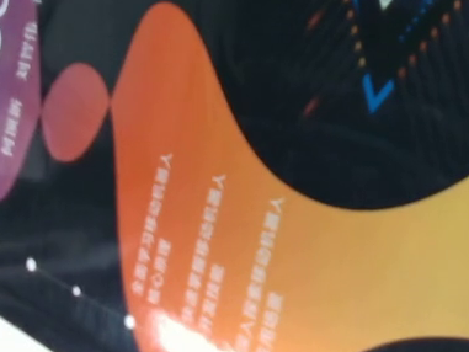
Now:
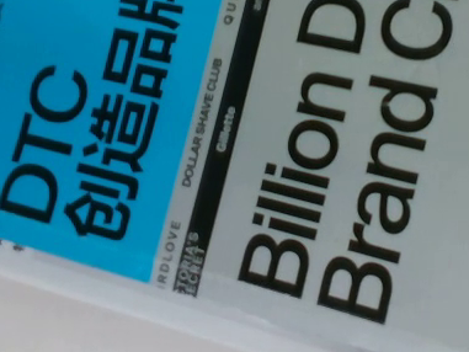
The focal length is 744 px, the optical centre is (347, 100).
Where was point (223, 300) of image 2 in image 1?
out of view
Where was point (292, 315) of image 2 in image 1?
out of view
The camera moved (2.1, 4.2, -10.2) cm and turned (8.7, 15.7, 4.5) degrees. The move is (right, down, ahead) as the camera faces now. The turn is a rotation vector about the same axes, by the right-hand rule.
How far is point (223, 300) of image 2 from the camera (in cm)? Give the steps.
In image 1: out of view, so can't triangulate
Estimated depth ≈ 24.4 cm
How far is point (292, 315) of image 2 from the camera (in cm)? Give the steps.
In image 1: out of view, so can't triangulate
Estimated depth ≈ 23.7 cm
